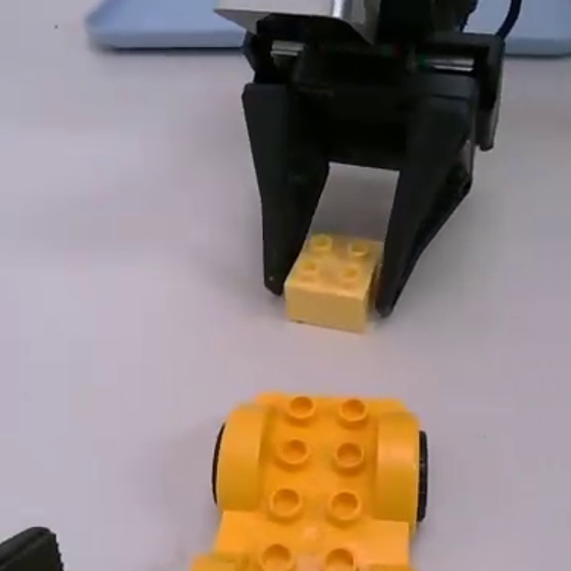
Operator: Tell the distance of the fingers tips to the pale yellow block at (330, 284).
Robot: 14.7 centimetres
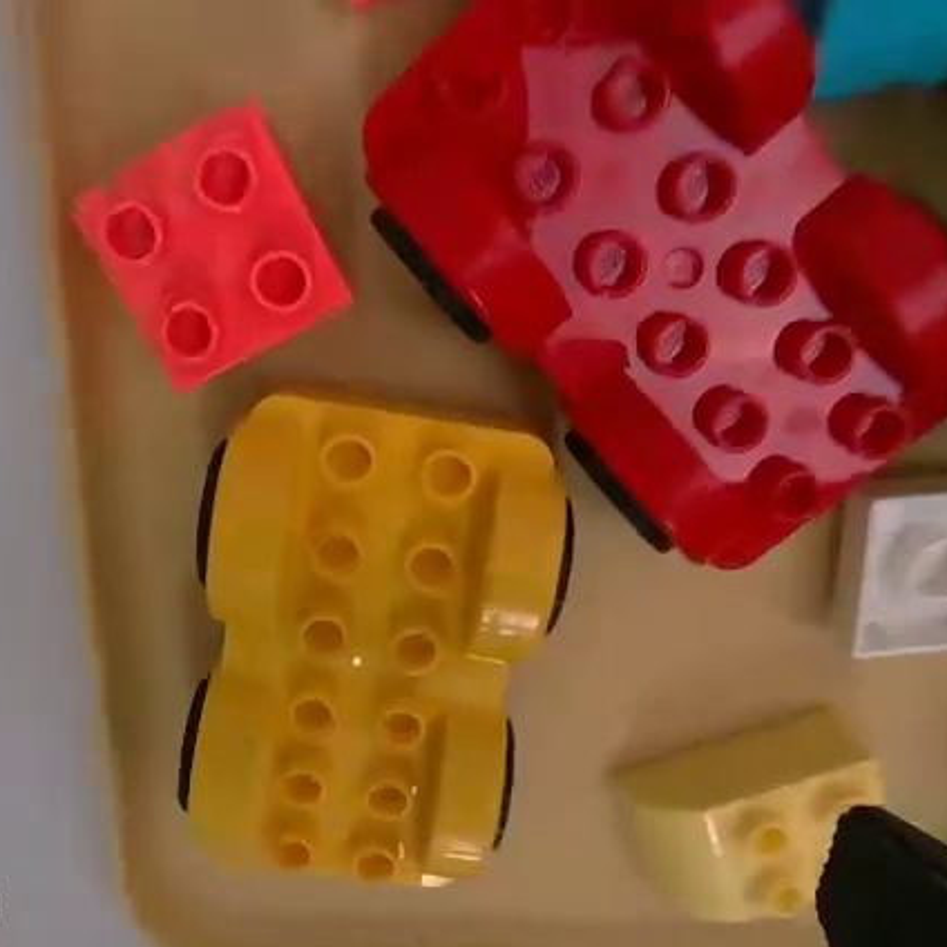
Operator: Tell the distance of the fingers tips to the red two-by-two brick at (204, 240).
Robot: 9.5 centimetres
